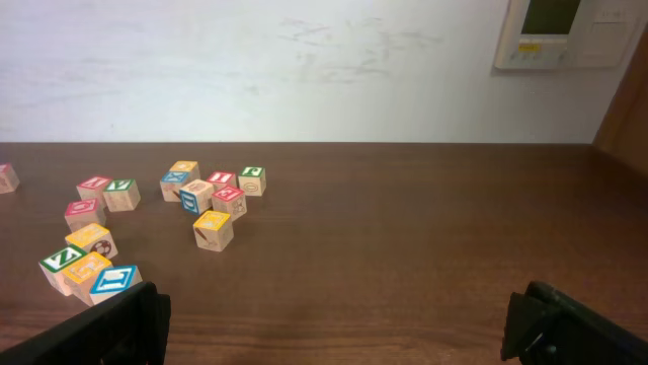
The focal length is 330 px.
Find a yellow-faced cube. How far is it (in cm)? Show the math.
Position in the image: (213, 226)
Edge pixels: (194, 231), (232, 231)
Apparent size = 232 − 194 = 38 px
Real size ≈ 4.0 cm
Distance from the camera = focal length × real size / apparent size = 330 × 4.0 / 38 = 34.7 cm
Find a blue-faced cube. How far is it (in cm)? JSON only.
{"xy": [117, 278], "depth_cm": 28.7}
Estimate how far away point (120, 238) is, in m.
0.378
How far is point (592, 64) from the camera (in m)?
0.569
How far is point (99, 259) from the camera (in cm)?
30.6
